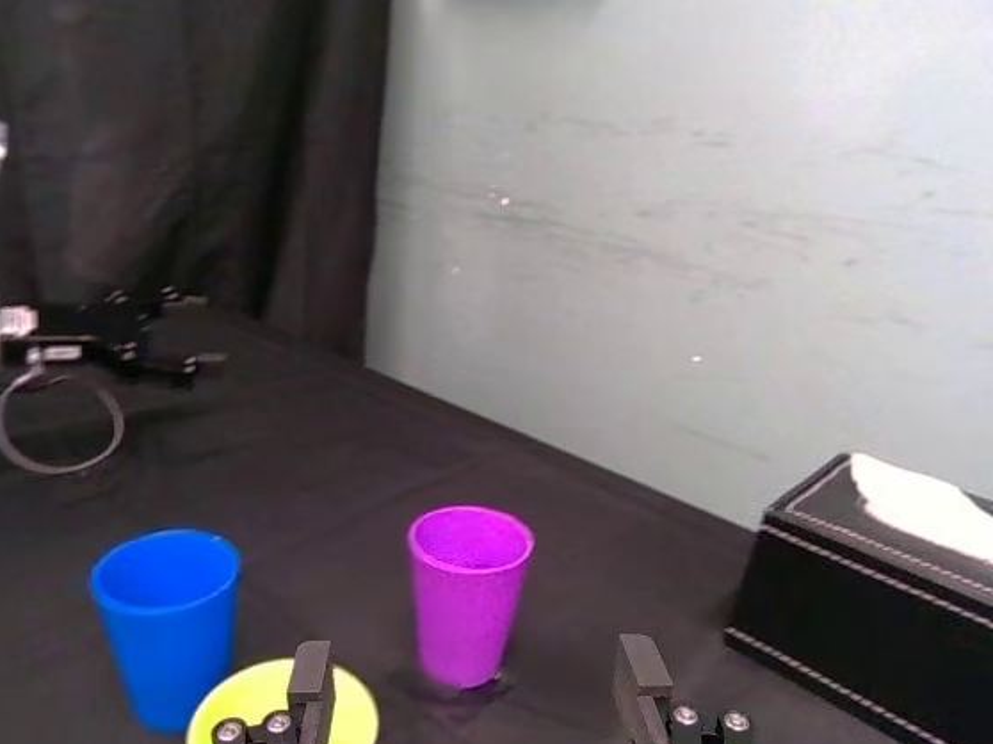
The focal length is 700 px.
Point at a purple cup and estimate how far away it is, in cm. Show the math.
Pixel: (472, 552)
Edge pixels: (470, 506), (470, 687)
Size in the image = 687 - 506 = 181 px
True size ≈ 9.7 cm
Depth = focal length · true size / size in the image = 700 · 9.7 / 181 = 37.5 cm
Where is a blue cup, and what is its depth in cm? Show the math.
Pixel: (164, 588)
Edge pixels: (165, 531), (165, 732)
Size in the image = 732 - 531 = 201 px
True size ≈ 9.5 cm
Depth = focal length · true size / size in the image = 700 · 9.5 / 201 = 33.1 cm
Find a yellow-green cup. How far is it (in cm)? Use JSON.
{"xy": [251, 693], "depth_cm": 26.6}
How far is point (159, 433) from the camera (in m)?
0.634
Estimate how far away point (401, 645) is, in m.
0.405
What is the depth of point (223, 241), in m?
0.983
